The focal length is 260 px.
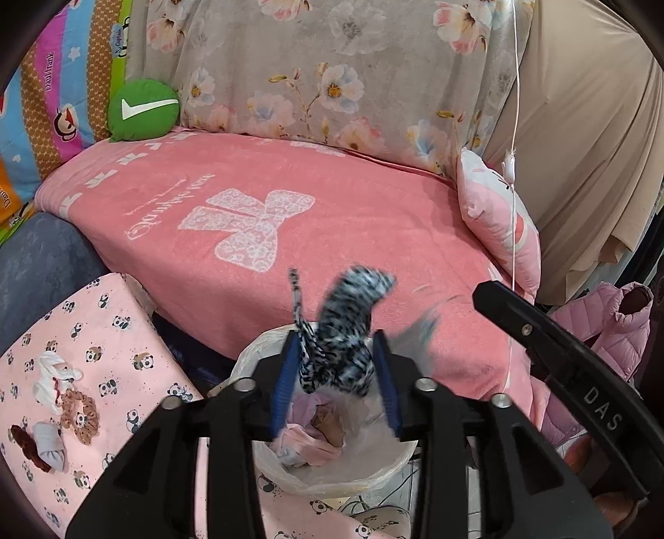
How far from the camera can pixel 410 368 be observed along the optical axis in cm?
9.5

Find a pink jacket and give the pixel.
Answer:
(602,328)

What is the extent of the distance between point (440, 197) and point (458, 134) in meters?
0.237

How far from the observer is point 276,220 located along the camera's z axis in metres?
0.483

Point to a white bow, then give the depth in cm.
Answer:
(291,207), 52.4 cm

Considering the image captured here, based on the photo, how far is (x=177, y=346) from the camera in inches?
19.59

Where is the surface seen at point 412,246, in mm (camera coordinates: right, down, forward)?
(155, -54, 516)

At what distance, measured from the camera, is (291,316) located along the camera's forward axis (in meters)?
0.367

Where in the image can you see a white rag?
[52, 379]

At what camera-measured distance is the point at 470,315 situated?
414 millimetres

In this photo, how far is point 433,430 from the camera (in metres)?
0.061

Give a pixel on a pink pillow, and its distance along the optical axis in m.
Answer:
[498,224], 0.511 m

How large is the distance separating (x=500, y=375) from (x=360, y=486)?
310 millimetres

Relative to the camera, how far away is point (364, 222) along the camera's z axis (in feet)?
1.778

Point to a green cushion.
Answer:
(143, 110)

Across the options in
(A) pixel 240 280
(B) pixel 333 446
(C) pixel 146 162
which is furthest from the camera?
(C) pixel 146 162

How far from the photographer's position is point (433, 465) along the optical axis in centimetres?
4.9

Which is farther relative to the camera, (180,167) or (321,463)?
(180,167)

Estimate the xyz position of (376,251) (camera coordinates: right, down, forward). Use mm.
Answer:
(73, -39, 480)

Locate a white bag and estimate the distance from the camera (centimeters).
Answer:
(374,469), 24.9 centimeters

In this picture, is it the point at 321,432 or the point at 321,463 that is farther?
the point at 321,432

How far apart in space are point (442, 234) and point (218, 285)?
49.4 centimetres

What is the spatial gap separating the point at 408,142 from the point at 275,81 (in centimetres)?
51.2
